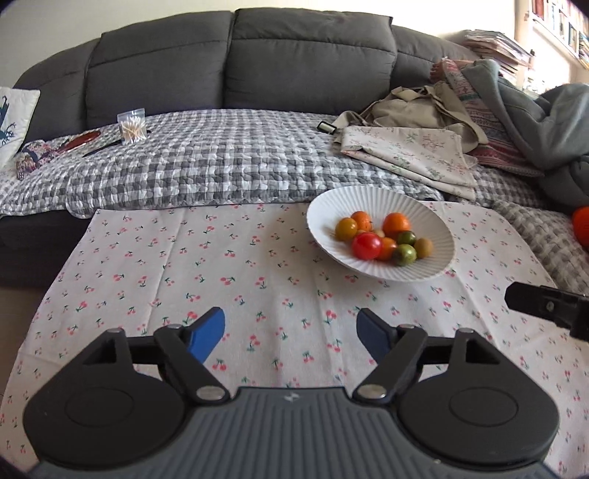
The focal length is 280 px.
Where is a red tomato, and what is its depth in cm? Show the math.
Pixel: (367, 245)
Opposite edges: (351, 246), (381, 246)
Apparent span = 381 - 351 = 30 px
Actual span ~ 3.8 cm
Depth = focal length * actual span / apparent span = 280 * 3.8 / 30 = 35.5 cm
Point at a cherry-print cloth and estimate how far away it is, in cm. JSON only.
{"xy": [140, 272], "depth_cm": 33.0}
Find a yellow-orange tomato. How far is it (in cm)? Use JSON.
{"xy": [395, 223], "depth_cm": 36.9}
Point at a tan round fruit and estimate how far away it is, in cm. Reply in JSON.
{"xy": [424, 247], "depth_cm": 33.5}
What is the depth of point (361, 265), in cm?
31.6
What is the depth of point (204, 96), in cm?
79.9
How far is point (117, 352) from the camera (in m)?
0.070
